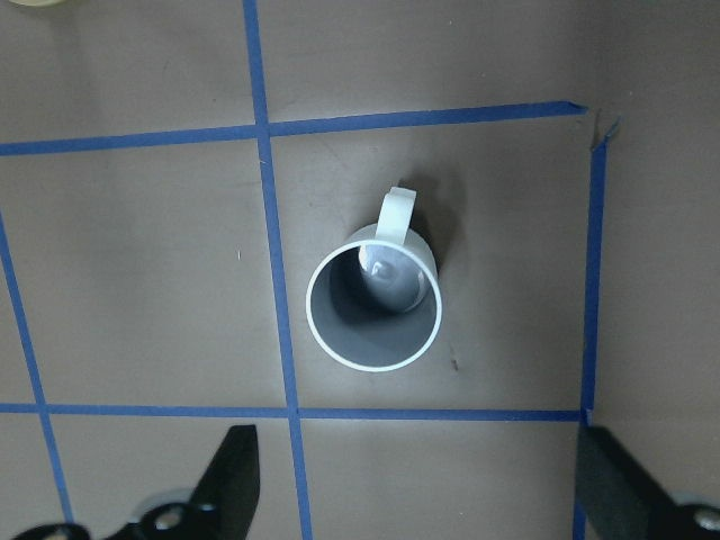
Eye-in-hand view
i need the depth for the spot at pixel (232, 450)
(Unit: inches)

4.8 in

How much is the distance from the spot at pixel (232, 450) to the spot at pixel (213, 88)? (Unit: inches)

12.8 in

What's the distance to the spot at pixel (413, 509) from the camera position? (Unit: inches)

18.2 in

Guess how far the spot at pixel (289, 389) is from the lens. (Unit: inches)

17.5 in

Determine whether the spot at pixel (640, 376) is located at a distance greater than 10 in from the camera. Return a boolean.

true

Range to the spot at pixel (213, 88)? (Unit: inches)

15.1 in

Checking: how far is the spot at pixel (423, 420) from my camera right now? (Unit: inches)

17.2 in

